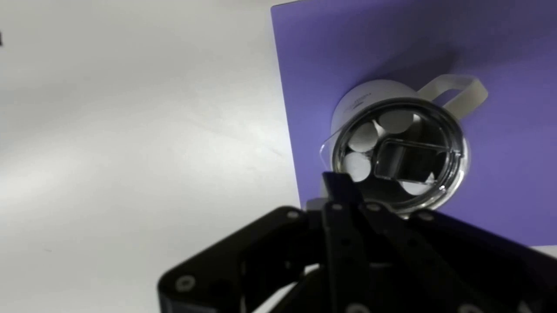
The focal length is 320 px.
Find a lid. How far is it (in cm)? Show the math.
Position in the image: (399, 148)
Endpoints: (358, 114), (451, 194)
Span in pixels = sqrt((451 - 358)^2 + (194 - 114)^2) = 123 px
Physical span: about 8.3 cm
Depth = focal length * physical span / span in pixels = 320 * 8.3 / 123 = 21.6 cm
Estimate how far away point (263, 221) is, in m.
0.12
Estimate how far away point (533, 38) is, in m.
0.26
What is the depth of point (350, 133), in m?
0.21
